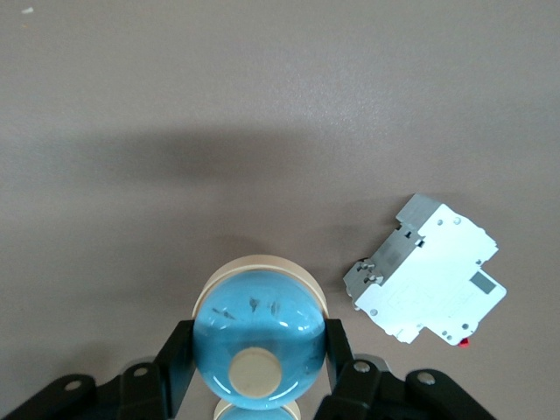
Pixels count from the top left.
Looking at the spot at pixel (50, 148) and the blue dome bell at (258, 336), the one further back is the spot at pixel (50, 148).
The white breaker at (429, 271) sits 7.2 inches from the camera.
In camera coordinates, the spot at pixel (174, 246) has a depth of 8.4 inches.
Relative to the camera, the spot at pixel (536, 390) sits at a depth of 9.5 inches.
Seen from the camera, the spot at pixel (63, 68) lies at a depth of 7.5 inches.
